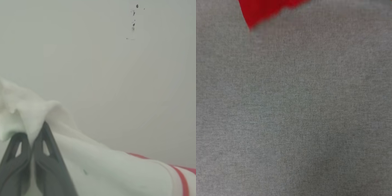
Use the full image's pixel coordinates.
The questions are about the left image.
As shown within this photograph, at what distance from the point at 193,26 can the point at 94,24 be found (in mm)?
213

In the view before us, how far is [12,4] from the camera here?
1.231ft

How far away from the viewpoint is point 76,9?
42.2cm

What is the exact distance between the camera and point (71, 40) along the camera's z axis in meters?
0.43

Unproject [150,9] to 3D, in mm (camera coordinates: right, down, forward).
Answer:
(101, -175, 475)

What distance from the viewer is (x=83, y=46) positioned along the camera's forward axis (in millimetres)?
441

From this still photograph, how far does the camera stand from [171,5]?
0.49 m

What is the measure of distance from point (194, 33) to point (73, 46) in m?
0.26

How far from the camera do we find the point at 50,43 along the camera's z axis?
0.41m

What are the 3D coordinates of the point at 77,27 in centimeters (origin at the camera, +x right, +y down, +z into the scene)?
(-4.0, -13.5, 42.9)

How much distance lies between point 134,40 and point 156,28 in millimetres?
52

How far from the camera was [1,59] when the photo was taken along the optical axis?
0.38 meters

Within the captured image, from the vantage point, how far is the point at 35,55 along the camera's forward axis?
40.6cm

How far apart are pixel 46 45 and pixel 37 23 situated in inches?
1.71

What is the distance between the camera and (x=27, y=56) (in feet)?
1.31

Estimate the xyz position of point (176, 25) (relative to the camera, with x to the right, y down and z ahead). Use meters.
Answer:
(0.156, -0.147, 0.500)

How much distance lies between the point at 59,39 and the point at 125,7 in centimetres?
14.4
